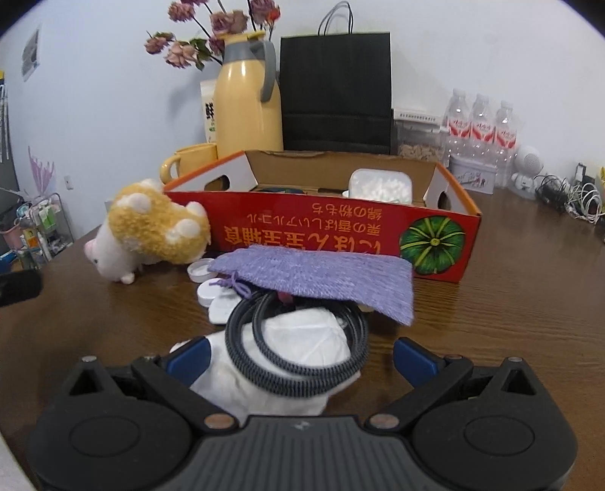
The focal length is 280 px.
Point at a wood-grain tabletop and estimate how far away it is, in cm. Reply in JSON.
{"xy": [492, 321], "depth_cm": 19.5}
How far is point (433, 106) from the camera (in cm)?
54.6
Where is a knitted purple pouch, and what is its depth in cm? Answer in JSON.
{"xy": [321, 281], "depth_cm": 17.9}
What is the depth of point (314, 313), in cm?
18.7
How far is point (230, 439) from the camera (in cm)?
4.9
